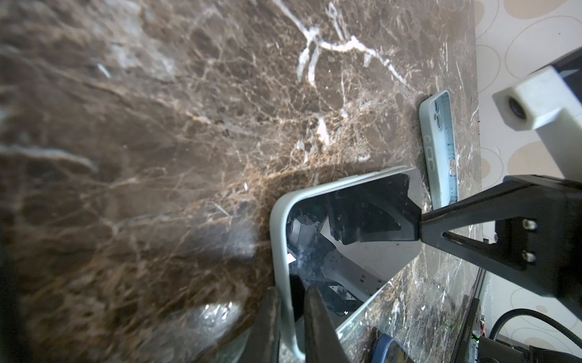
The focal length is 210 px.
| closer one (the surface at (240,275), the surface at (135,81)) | the surface at (135,81) |
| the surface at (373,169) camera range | 0.16 meters |
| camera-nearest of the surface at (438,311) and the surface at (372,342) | the surface at (372,342) |
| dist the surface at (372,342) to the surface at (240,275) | 0.13 meters |
